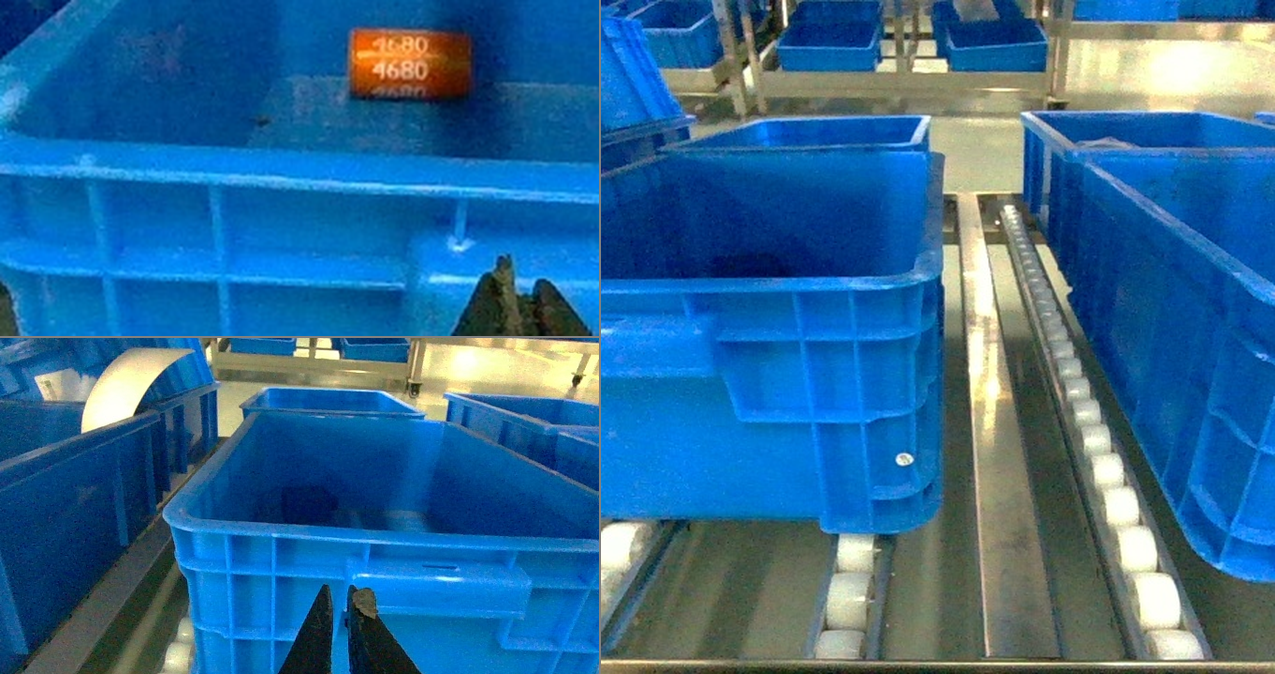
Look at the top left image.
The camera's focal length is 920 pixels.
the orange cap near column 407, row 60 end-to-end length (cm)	7.9
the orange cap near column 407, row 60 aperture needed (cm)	4.5
